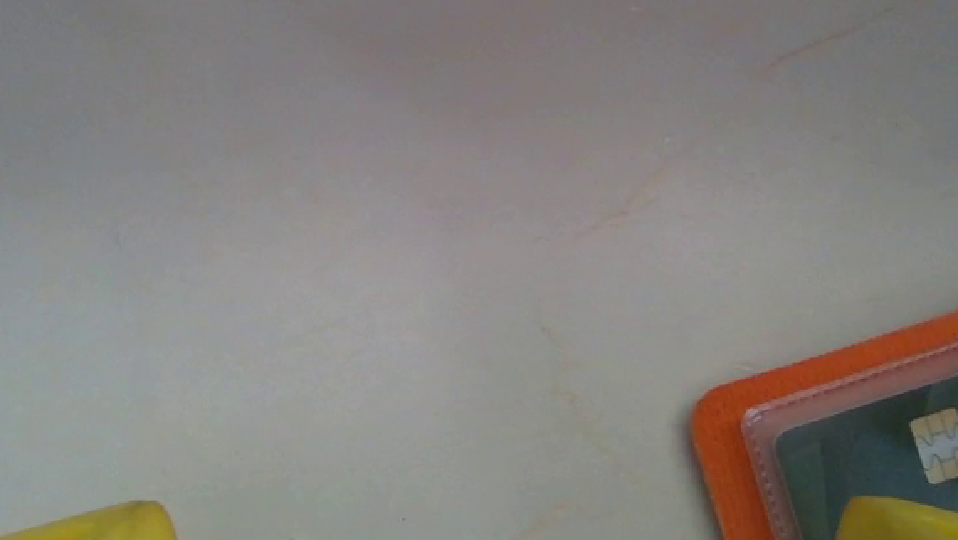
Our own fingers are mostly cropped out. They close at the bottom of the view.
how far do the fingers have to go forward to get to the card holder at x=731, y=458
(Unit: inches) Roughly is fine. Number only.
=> 1
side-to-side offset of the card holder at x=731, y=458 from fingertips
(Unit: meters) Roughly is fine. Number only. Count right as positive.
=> +0.04
